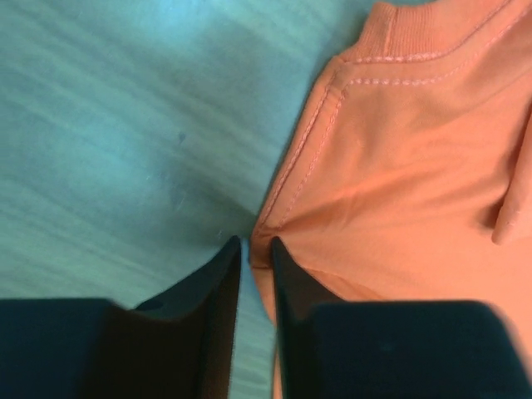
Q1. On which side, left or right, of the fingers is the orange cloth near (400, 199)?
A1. Right, judging by the image.

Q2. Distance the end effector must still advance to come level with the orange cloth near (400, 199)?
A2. Roughly 0.017 meters ahead of the tips.

